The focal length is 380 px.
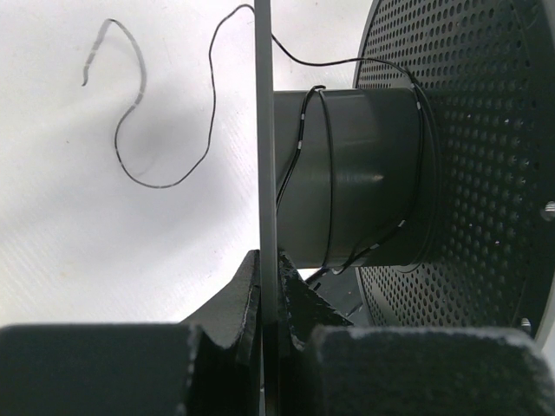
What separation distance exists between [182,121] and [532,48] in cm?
31.6

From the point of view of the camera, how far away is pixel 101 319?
1.104 feet

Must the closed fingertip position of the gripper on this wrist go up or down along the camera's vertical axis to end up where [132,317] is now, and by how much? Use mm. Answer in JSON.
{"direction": "down", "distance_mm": 82}

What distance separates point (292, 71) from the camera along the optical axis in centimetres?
41.1

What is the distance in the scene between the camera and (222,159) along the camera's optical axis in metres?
0.381

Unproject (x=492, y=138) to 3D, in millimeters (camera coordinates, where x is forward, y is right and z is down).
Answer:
(104, 59, -19)

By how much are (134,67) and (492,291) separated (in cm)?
34.7

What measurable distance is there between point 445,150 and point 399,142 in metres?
0.019

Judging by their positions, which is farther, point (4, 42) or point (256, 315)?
point (4, 42)

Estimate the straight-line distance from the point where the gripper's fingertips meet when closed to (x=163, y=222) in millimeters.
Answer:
235

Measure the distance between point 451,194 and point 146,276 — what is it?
0.299m

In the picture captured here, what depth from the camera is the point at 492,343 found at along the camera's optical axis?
3.2 centimetres

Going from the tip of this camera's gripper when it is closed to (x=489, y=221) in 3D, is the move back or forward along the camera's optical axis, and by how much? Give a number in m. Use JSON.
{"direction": "back", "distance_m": 0.044}

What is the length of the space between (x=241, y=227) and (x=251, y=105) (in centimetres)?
12.7

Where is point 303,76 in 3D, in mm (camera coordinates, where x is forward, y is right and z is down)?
(416, 28, -145)

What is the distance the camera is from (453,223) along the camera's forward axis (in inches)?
4.78

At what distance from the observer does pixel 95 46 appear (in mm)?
335

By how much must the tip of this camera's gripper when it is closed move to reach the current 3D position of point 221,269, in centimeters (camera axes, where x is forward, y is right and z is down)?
(23.2, -5.5, 4.2)

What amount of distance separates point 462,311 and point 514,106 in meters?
0.062

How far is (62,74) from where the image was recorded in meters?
0.324

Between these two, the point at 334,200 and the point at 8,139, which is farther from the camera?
the point at 8,139

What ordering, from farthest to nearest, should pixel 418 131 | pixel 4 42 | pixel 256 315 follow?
pixel 4 42 > pixel 418 131 > pixel 256 315

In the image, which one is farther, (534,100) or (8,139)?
(8,139)

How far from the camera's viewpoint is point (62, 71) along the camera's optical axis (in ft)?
1.064

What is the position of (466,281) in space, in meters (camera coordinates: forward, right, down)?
(0.114, 0.058, 0.022)

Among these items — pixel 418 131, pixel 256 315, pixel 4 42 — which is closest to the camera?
pixel 256 315

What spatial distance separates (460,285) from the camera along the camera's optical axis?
0.382 ft
